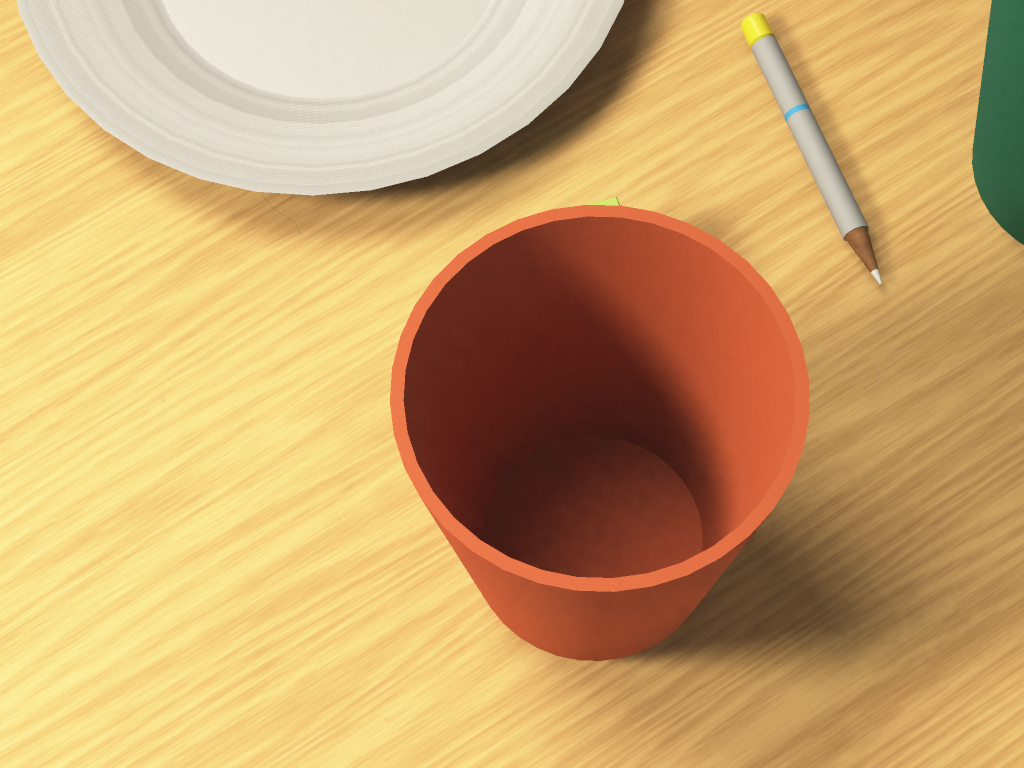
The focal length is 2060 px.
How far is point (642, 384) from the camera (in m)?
0.522
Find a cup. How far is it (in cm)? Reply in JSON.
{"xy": [598, 420], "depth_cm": 54.3}
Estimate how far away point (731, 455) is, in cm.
50.4
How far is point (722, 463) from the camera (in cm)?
51.2
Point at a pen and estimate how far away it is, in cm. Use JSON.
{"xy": [810, 139], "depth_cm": 58.0}
